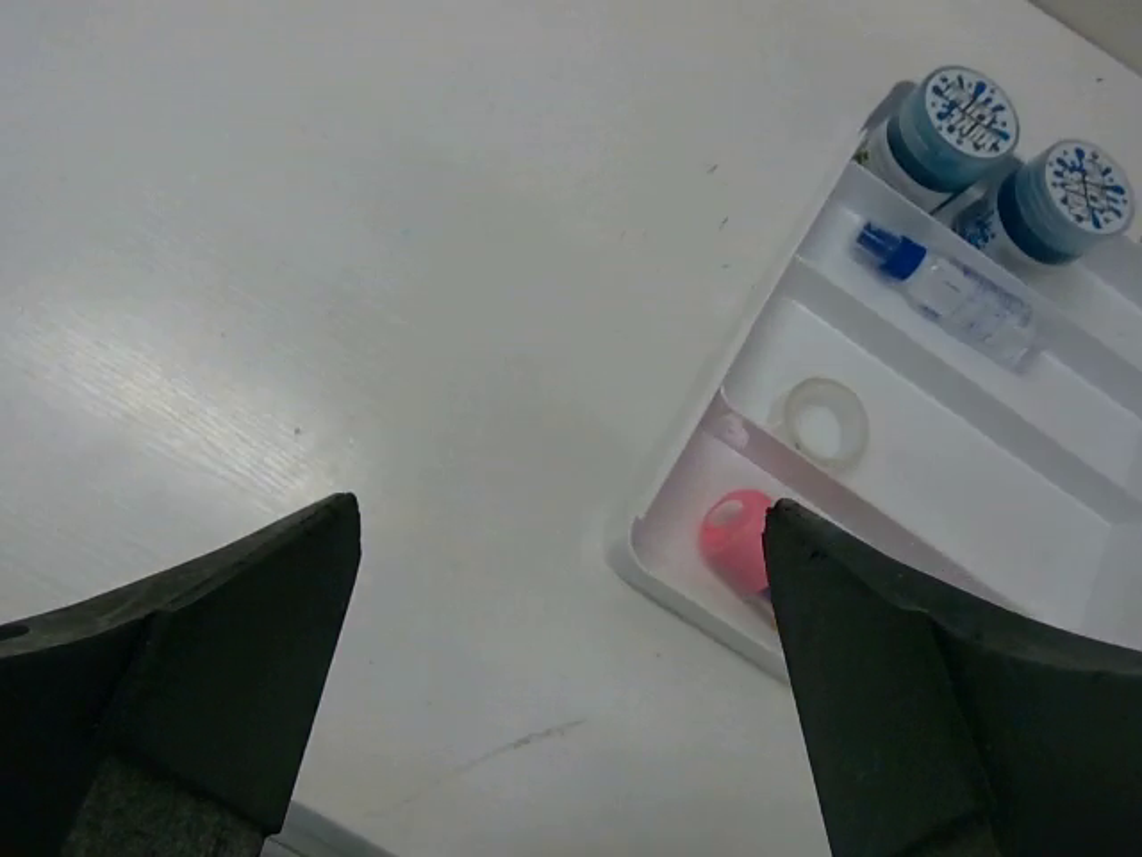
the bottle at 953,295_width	4.0 centimetres
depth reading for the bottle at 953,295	43.4 centimetres
